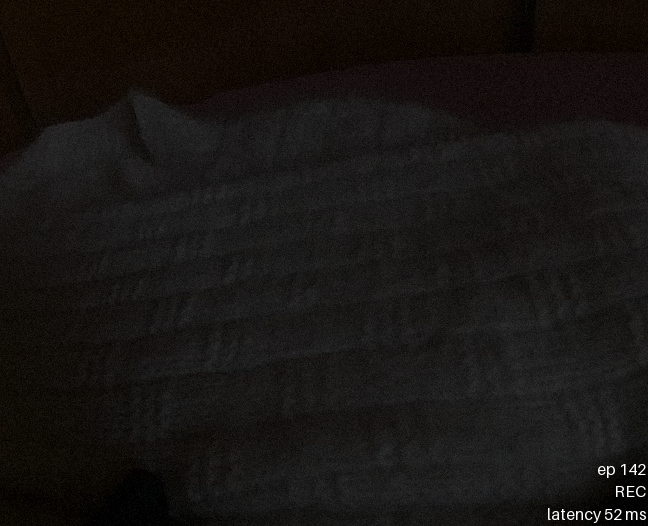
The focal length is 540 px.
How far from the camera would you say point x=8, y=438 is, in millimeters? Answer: About 121 millimeters
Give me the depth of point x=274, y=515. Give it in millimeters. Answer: About 103 millimeters
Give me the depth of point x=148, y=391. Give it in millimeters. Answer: About 124 millimeters
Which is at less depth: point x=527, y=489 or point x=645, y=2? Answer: Point x=527, y=489
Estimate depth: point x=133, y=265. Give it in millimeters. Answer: About 164 millimeters
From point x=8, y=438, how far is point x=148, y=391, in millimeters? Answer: About 45 millimeters
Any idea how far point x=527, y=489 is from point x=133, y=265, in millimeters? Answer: About 130 millimeters
